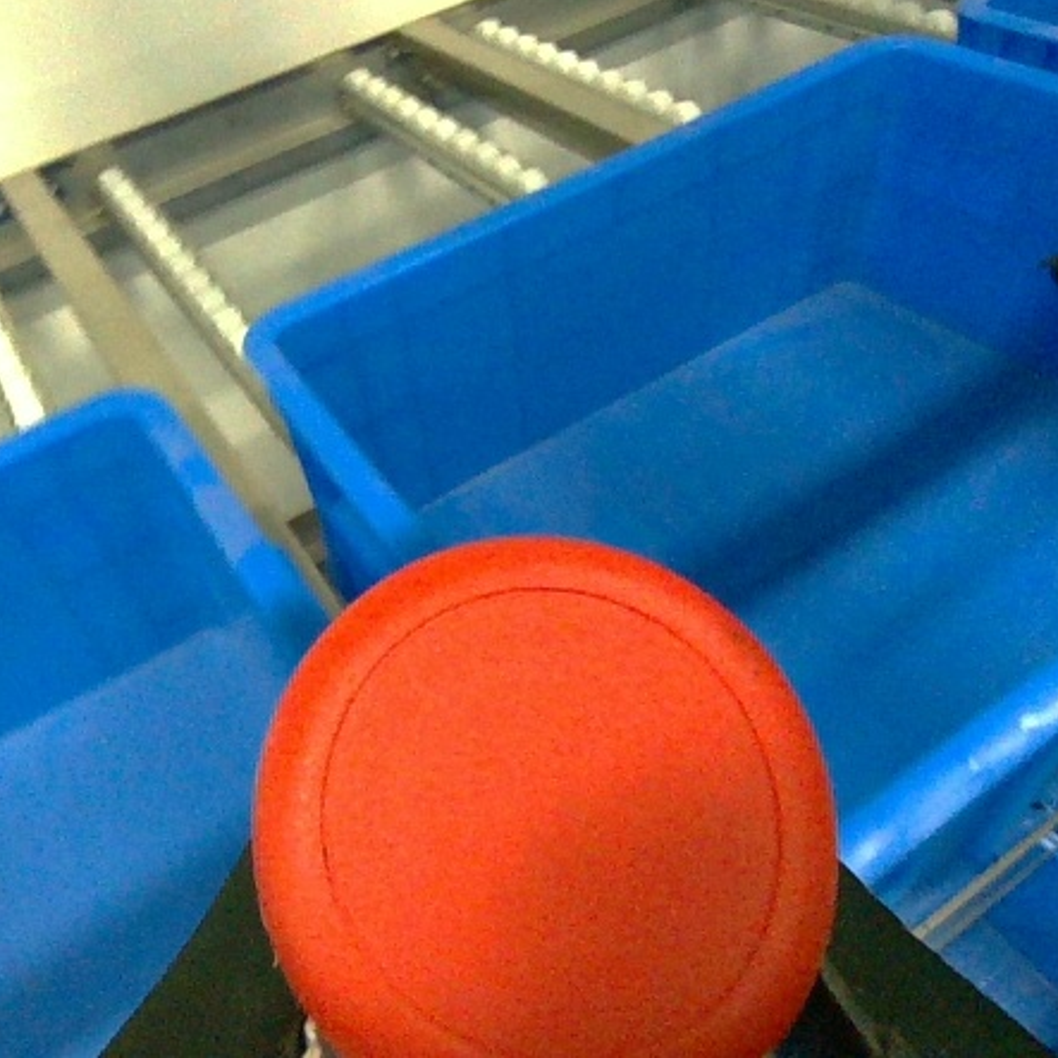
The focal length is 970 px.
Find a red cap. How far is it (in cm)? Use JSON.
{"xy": [548, 825], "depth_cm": 6.0}
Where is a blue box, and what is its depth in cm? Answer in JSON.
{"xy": [774, 354], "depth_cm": 60.5}
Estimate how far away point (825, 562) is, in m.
0.501
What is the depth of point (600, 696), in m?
0.063
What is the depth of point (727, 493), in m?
0.539
